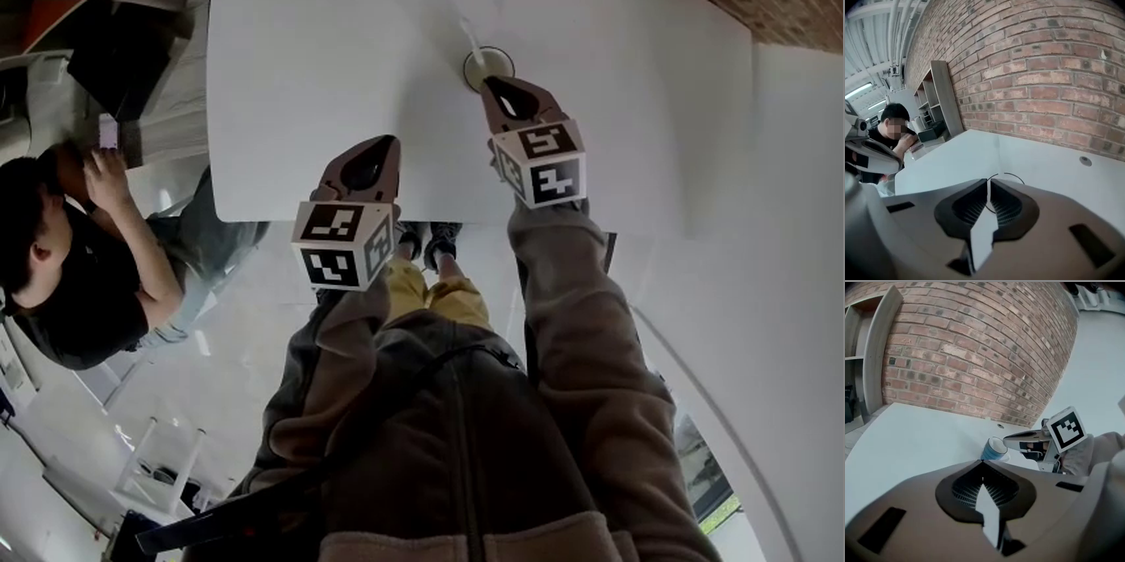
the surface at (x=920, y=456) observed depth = 21.3 cm
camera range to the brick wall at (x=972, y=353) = 34.2 cm
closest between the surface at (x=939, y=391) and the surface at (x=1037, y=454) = The surface at (x=1037, y=454)
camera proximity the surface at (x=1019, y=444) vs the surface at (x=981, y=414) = The surface at (x=1019, y=444)
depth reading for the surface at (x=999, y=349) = 36.6 cm
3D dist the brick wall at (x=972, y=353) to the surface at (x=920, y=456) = 49.8 cm
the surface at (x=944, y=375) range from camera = 36.0 cm
